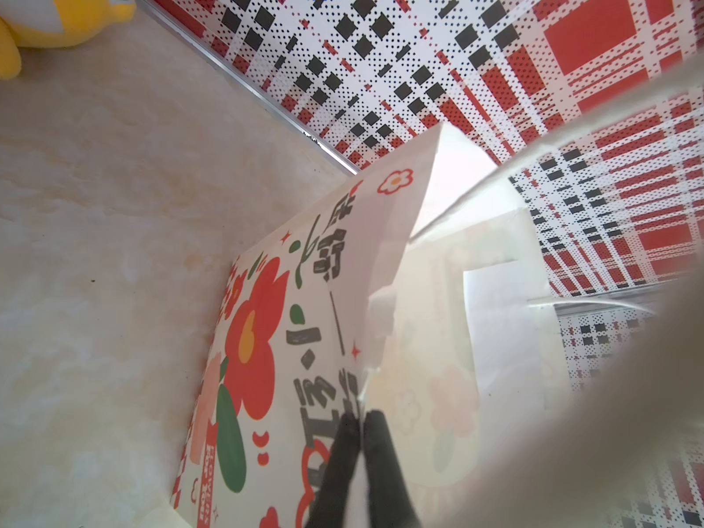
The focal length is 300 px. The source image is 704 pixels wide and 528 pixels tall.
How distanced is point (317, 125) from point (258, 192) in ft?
0.629

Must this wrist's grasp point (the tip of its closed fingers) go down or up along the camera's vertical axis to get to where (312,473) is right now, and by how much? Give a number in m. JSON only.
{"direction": "down", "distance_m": 0.024}

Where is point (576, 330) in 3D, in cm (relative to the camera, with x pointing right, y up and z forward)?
(62.1, -17.2, 79.8)

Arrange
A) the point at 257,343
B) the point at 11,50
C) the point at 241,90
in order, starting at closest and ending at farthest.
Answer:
the point at 257,343, the point at 11,50, the point at 241,90

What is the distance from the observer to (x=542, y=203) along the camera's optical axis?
56.6cm

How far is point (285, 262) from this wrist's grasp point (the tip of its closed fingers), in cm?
11.2

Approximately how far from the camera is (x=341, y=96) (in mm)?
453

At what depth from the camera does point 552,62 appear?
1.172 ft

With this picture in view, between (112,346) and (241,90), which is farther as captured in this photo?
(241,90)

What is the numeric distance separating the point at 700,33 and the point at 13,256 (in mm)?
672

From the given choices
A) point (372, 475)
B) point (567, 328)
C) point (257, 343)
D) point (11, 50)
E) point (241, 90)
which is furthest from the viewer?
point (567, 328)

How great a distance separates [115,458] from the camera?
0.775ft

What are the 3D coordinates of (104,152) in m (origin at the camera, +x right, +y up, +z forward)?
(-0.230, 0.097, 0.283)

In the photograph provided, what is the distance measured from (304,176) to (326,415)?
0.374 m

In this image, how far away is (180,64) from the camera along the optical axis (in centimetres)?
35.6

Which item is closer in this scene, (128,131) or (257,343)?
(257,343)

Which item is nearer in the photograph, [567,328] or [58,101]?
[58,101]

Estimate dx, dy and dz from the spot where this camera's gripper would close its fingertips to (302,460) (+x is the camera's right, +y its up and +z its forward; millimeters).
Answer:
(-22, -23, 24)

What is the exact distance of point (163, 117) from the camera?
327 mm

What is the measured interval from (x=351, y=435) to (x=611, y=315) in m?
0.957

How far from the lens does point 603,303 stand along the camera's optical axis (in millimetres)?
767

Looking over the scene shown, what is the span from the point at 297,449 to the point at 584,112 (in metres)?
0.523

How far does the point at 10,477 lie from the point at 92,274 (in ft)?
0.438

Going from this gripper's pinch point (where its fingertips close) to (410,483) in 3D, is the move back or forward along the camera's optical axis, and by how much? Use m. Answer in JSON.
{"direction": "forward", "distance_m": 0.127}

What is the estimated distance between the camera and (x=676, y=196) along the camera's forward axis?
486 millimetres

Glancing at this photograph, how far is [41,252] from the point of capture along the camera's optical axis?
23.9 centimetres

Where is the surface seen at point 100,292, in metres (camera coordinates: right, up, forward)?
(-0.210, -0.022, 0.256)
